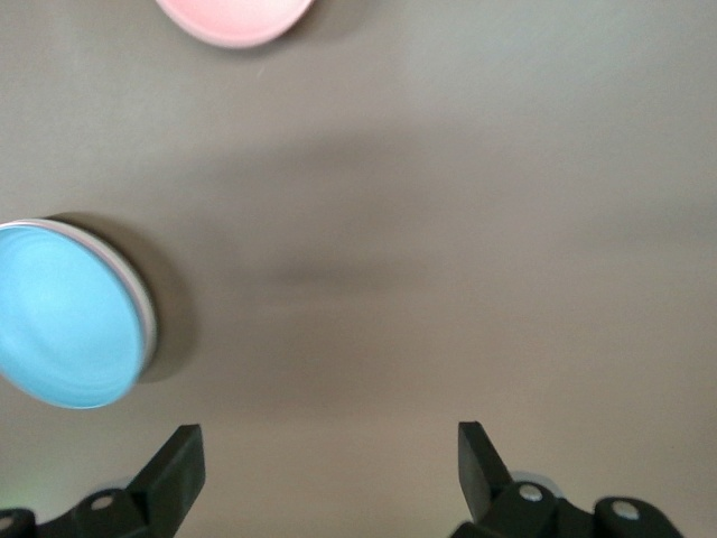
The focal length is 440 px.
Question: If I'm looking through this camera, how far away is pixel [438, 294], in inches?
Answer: About 15.9 in

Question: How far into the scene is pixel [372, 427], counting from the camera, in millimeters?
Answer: About 473 mm

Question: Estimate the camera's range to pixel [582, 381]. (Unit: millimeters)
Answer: About 416 mm

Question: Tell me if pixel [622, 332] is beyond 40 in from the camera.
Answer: No

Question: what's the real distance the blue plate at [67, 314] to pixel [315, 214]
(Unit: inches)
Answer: About 11.0 in

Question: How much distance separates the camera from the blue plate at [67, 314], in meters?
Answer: About 0.439 m

